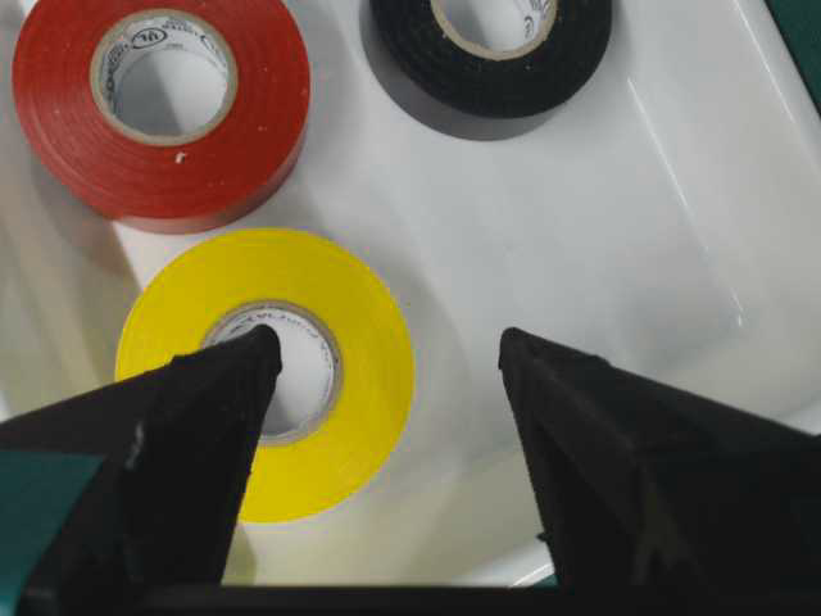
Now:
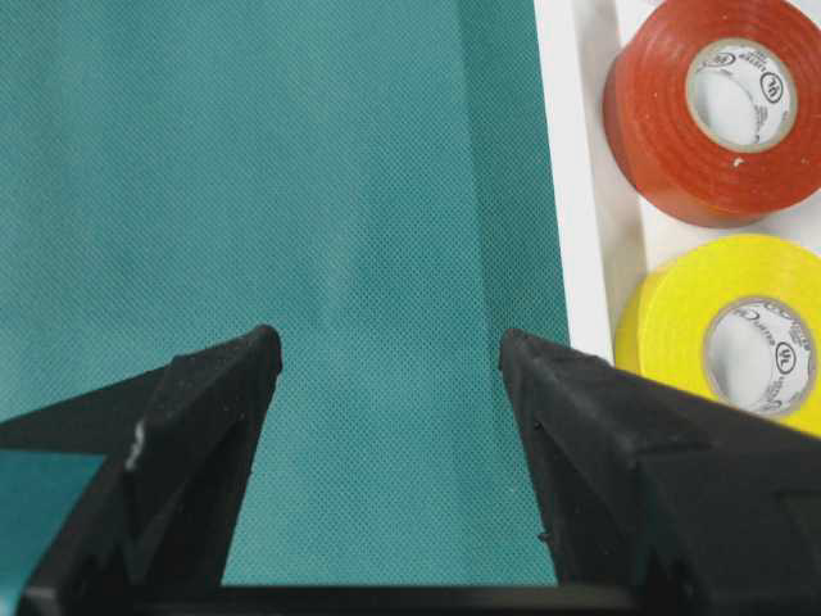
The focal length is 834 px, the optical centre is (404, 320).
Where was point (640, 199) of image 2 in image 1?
[111, 222]
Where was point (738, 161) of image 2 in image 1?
[180, 156]
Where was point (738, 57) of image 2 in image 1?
[163, 28]
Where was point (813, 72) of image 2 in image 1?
[247, 19]
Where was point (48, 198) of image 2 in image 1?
out of view
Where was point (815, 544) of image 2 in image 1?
on the gripper
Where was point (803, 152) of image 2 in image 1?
[258, 118]
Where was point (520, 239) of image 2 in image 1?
out of view
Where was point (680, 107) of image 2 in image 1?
[92, 117]
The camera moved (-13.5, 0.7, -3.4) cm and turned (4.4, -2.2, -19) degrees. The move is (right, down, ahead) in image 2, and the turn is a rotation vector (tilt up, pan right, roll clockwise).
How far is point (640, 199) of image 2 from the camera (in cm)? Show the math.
In image 1: (111, 222)
Lens distortion: small
Without the rotation = (111, 222) rotated by (-4.4, 2.2, 19) degrees = (185, 203)
Parallax in x = 185 - 640 = -455 px
Pixels from centre = 185 - 404 = -219 px
Depth = (focal length × move right - pixels from centre × move ahead) / parallax = (834 × (-13.5) - (-219) × (-3.4)) / (-455) = (-11259 - 744.6) / (-455) = -12003.6 / (-455) = 26.4 cm
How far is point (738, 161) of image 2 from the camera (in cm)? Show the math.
In image 1: (180, 156)
Lens distortion: small
Without the rotation = (180, 156) rotated by (-4.4, 2.2, 19) degrees = (270, 165)
Parallax in x = 270 - 738 = -468 px
Pixels from centre = 270 - 404 = -134 px
Depth = (focal length × move right - pixels from centre × move ahead) / parallax = (834 × (-13.5) - (-134) × (-3.4)) / (-468) = (-11259 - 455.6) / (-468) = -11714.6 / (-468) = 25.0 cm
